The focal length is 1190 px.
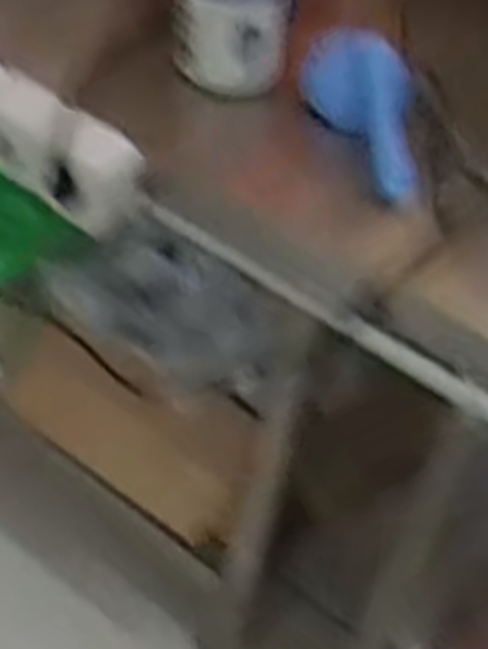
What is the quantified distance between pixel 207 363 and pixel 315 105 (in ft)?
1.11

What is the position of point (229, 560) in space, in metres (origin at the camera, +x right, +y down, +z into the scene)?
(-0.019, 0.286, 1.439)

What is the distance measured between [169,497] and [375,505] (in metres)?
0.24

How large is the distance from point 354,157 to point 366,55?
8.5 cm

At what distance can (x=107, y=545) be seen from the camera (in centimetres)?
159.8

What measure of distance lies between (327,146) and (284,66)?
3.53 inches

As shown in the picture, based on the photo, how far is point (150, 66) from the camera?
115.1cm

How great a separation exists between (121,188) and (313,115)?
7.16 inches

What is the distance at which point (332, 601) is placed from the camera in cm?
142.3

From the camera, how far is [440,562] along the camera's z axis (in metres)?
1.34

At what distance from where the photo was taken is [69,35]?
1360 mm

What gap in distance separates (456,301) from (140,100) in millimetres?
385

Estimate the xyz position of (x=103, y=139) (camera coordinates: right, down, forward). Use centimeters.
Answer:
(-12.3, -16.2, 104.0)

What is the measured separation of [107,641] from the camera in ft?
5.24

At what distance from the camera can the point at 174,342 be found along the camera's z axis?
1.31 meters

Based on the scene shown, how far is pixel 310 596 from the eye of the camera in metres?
1.44

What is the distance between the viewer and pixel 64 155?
104.2cm

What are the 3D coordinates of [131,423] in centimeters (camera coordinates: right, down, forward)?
(-13.0, 11.4, 135.9)
